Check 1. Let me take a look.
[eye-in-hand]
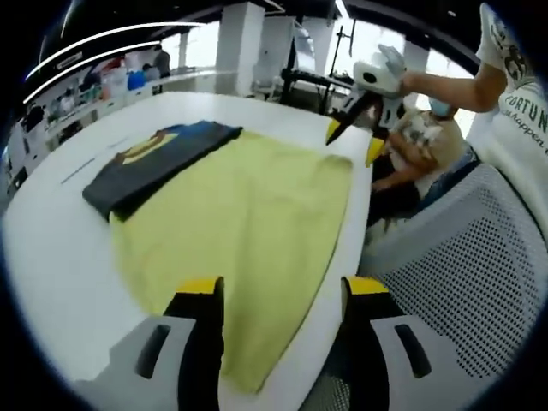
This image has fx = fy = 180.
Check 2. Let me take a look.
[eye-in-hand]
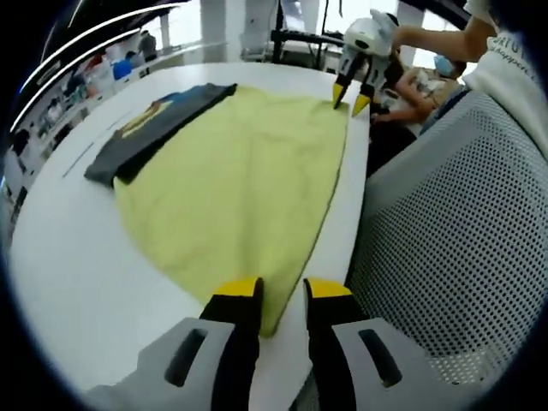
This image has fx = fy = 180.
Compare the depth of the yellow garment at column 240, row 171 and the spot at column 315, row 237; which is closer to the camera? the spot at column 315, row 237
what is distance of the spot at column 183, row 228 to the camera roughly 0.5 feet
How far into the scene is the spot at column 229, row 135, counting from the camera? roughly 0.7 feet
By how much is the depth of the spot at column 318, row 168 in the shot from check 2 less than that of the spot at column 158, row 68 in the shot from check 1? 7.4 feet
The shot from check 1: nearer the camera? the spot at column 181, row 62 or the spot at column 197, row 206 the spot at column 197, row 206
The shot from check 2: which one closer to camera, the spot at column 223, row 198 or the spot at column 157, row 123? the spot at column 223, row 198
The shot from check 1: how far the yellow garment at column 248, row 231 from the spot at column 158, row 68 roughly 14.9 feet
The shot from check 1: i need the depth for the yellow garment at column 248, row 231 roughly 0.6 feet
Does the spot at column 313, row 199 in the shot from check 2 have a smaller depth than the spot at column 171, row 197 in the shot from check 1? yes
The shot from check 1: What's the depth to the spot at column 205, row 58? roughly 11.6 feet
